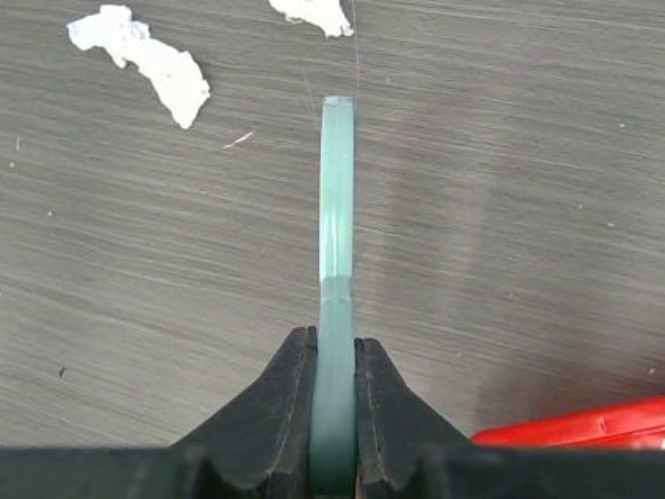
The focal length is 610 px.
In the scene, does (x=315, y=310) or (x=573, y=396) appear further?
(x=315, y=310)

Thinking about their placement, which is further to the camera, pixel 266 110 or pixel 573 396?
pixel 266 110

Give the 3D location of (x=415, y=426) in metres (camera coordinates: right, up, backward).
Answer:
(0.012, -0.025, -0.087)

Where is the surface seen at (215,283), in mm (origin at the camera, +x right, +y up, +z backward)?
(-81, -24, -427)

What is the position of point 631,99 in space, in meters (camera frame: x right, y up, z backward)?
(0.187, 0.094, -0.381)

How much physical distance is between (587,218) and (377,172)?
13.6 cm

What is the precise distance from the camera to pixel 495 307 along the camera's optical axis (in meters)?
0.380

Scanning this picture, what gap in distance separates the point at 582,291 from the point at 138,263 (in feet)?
0.992

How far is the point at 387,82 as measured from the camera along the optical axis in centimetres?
42.2

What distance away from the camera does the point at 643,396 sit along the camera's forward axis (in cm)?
35.1

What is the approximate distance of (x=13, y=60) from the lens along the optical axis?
50.2 centimetres

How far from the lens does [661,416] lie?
27.7 cm

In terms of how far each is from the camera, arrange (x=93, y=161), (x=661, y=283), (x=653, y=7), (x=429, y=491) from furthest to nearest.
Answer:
(x=93, y=161) → (x=653, y=7) → (x=661, y=283) → (x=429, y=491)

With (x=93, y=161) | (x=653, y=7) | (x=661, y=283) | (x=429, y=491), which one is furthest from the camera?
(x=93, y=161)

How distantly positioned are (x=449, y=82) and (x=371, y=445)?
0.366 m

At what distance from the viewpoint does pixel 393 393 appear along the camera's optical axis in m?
0.101

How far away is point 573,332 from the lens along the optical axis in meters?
0.366

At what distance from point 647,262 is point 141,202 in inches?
13.50

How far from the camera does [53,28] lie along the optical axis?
497mm

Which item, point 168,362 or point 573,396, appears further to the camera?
point 168,362

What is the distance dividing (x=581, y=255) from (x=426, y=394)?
129 mm

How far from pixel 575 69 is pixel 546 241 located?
114 millimetres

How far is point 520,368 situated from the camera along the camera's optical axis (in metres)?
0.370
